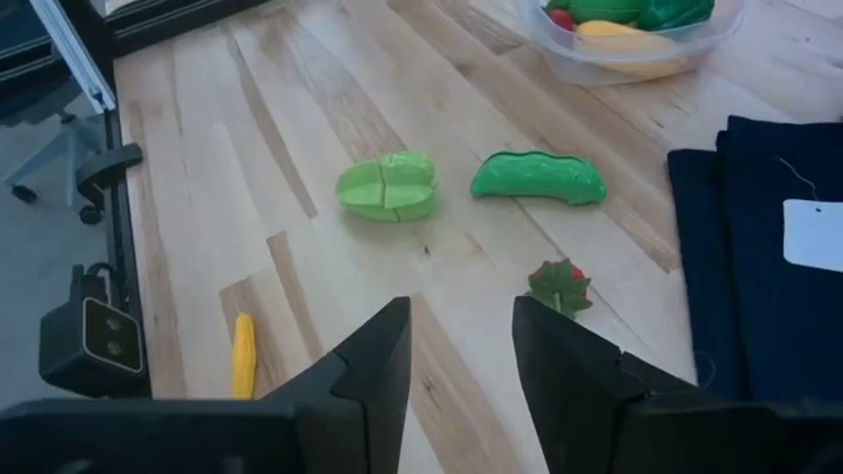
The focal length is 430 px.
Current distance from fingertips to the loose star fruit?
7.7 inches
